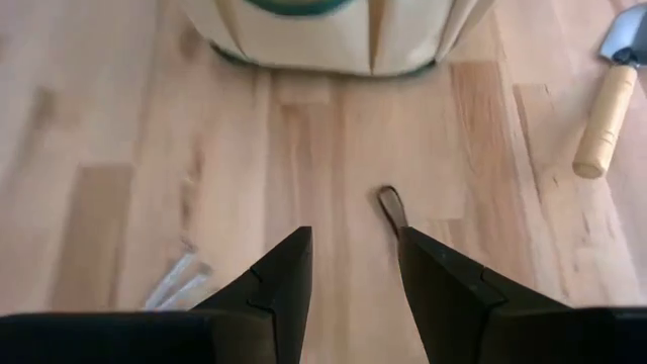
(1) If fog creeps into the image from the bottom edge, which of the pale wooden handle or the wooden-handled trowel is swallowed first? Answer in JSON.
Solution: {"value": "the pale wooden handle"}
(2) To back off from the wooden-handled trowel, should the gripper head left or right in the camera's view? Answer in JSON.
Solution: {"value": "left"}
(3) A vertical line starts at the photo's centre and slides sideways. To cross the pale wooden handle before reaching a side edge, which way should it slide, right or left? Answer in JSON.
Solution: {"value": "right"}
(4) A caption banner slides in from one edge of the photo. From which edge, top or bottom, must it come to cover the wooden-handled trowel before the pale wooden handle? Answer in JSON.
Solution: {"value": "top"}
